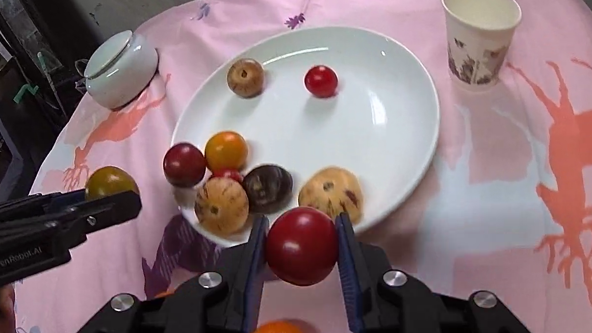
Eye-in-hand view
Operator: To fill a windowsill from end to end, which would you need a smaller number of, the round brown fruit at (246, 74) or the white bowl at (123, 65)?
Robot: The white bowl
Operator: After turning this image a quarter turn clockwise, is the paper cup below or above the red tomato at (300, 249)?
Robot: Below
Operator: If the arm picks up objects in order from the right of the image to the left, which does it grab first, the paper cup or the round brown fruit at (246, 74)?
Robot: The paper cup
Operator: To centre the white bowl at (123, 65) in the frame, would a right or left pan of the camera help?
Robot: Left
Operator: In top-left-origin pixel coordinates, would checking whether the y of the paper cup exceeds the y of the round brown fruit at (246, 74) return true?
Robot: No
